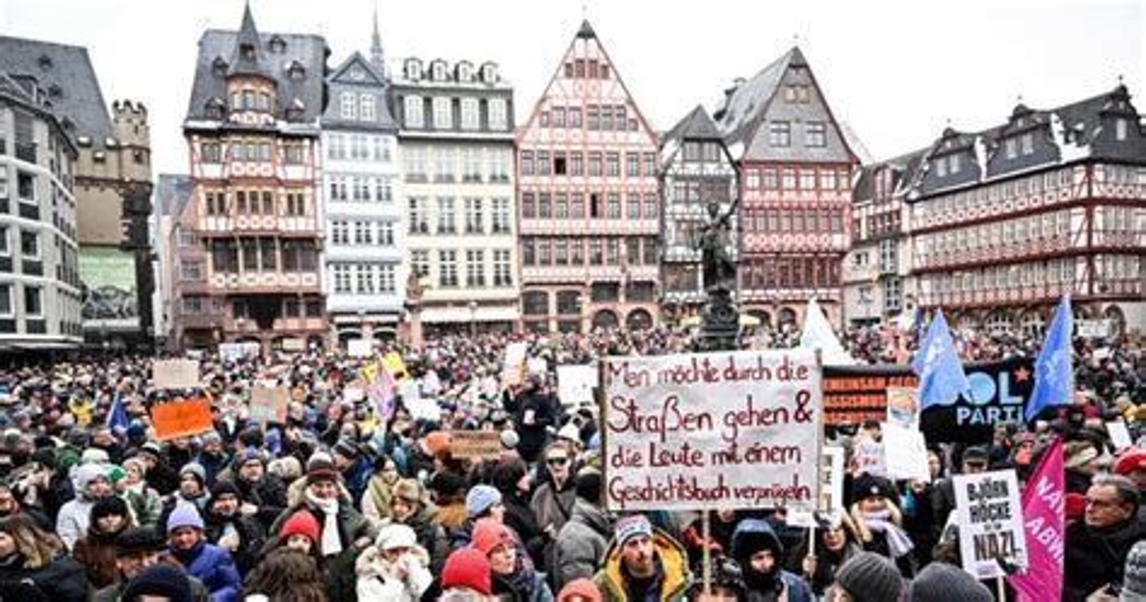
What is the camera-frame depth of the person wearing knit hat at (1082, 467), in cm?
564.5
